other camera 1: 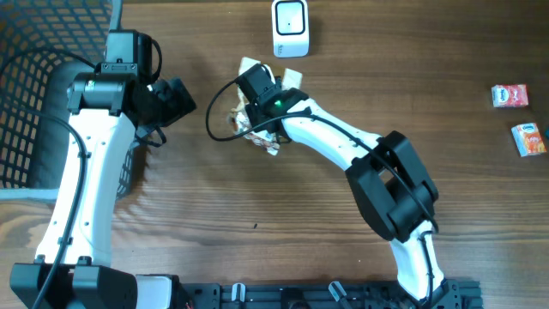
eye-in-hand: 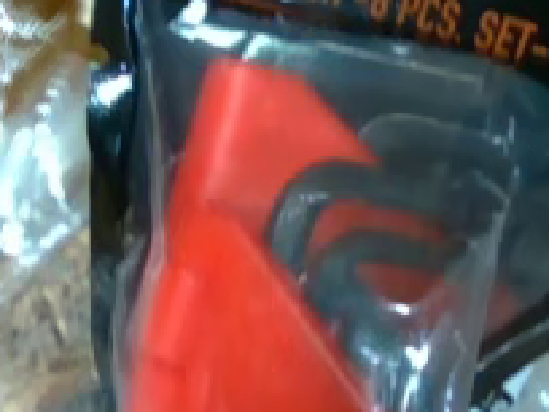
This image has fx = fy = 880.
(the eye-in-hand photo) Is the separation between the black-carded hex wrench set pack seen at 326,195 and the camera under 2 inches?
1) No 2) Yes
1) No

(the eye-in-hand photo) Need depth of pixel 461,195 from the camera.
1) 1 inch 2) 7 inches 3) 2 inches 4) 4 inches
4) 4 inches

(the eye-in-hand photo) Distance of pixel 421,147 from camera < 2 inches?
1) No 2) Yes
1) No

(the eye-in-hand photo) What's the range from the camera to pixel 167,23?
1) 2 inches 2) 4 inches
2) 4 inches

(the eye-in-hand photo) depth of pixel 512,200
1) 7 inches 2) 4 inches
2) 4 inches

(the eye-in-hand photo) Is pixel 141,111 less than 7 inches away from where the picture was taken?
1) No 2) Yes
2) Yes

